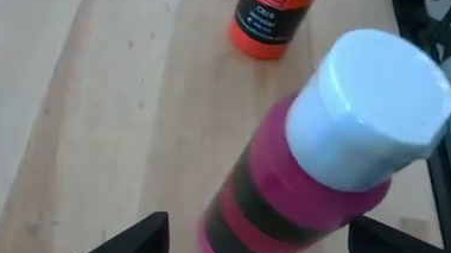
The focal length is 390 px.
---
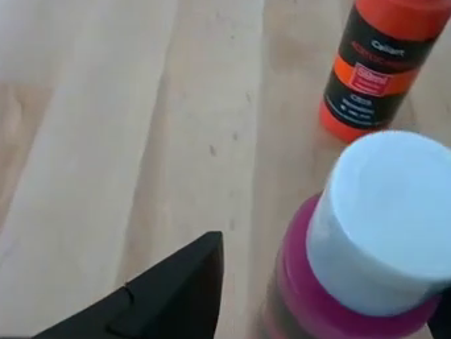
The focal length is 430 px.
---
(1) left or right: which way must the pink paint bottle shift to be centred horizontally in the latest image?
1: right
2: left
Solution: 2
